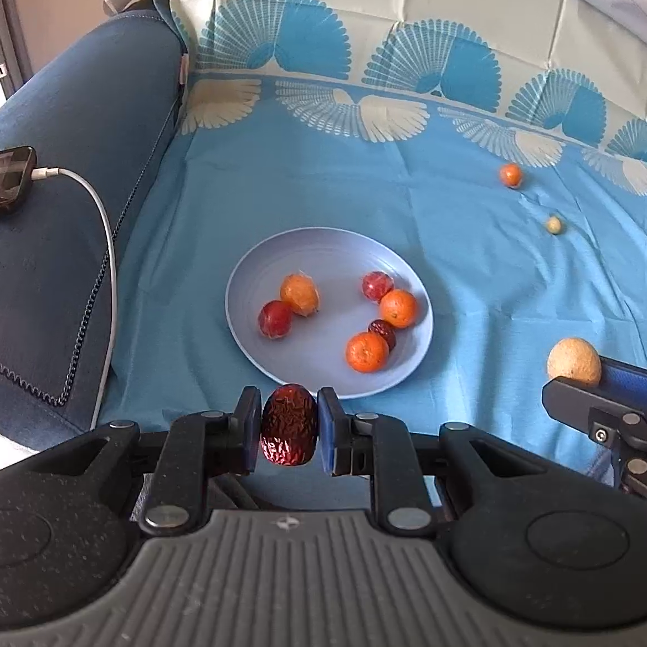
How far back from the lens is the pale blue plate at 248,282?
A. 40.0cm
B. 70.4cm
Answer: A
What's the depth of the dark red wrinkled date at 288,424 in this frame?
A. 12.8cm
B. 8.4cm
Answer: A
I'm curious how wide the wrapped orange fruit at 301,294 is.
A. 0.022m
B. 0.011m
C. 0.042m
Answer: C
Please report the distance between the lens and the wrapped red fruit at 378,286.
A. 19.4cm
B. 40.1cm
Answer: B
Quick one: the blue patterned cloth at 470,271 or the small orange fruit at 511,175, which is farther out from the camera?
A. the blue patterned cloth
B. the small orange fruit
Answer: B
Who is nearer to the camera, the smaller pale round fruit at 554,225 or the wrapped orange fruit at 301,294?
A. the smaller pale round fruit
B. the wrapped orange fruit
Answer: B
